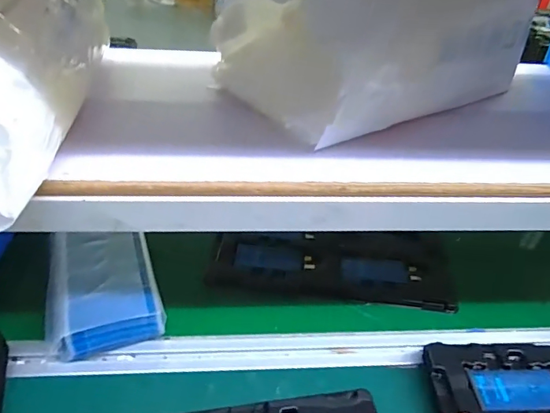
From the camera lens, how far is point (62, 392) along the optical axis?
1.592 feet

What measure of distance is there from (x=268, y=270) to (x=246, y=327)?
83 millimetres

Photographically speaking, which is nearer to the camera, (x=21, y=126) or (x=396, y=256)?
(x=21, y=126)

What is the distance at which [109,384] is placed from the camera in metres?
0.499

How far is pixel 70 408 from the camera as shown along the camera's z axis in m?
0.475

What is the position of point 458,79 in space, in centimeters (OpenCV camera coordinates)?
(20.1, -13.9, 48.4)

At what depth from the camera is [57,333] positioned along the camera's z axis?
1.623 feet

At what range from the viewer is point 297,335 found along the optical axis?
0.552m

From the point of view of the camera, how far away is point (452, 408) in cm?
46.3

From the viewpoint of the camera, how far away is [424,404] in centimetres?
47.4

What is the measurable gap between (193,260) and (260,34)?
305mm

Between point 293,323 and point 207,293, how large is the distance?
116 mm

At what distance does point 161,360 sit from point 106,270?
128 millimetres

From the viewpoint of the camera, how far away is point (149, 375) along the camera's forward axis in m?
0.509

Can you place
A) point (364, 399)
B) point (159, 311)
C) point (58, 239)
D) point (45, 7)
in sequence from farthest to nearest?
point (58, 239) → point (159, 311) → point (364, 399) → point (45, 7)

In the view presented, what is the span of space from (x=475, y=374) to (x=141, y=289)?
385 mm

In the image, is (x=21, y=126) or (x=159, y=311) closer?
(x=21, y=126)

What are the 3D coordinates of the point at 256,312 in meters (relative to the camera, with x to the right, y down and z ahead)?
(-0.023, 0.133, 0.573)

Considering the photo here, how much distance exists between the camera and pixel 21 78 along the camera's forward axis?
12.52 inches

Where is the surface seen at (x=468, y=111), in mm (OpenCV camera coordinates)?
(222, -109, 509)

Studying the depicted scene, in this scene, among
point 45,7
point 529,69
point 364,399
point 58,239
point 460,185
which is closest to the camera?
point 45,7

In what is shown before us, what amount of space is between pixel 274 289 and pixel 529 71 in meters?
0.475
